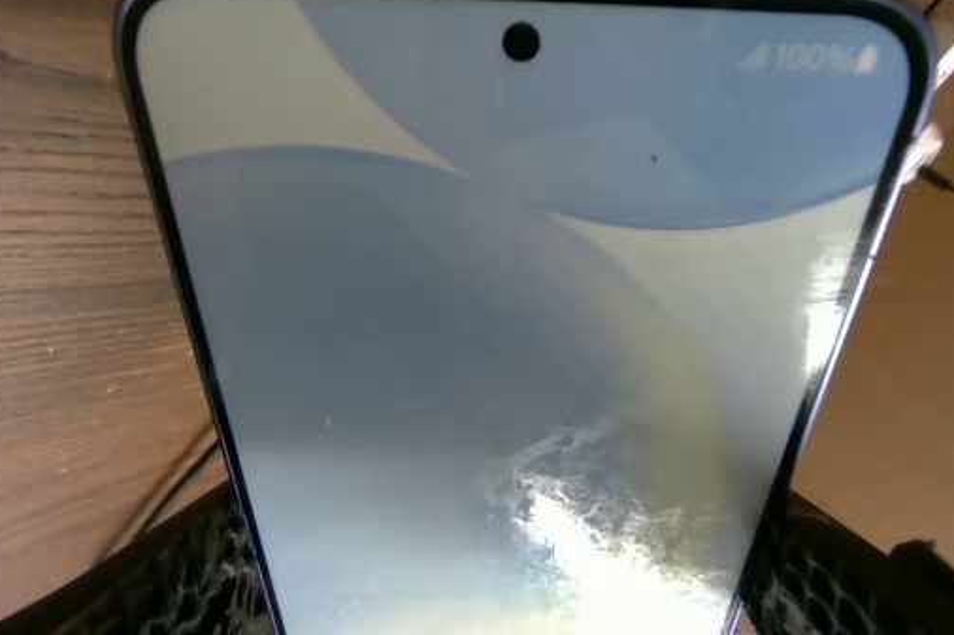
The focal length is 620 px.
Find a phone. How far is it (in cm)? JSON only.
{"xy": [525, 185], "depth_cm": 6.2}
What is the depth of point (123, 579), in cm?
6.3
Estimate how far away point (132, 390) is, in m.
0.201
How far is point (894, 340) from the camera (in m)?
0.800
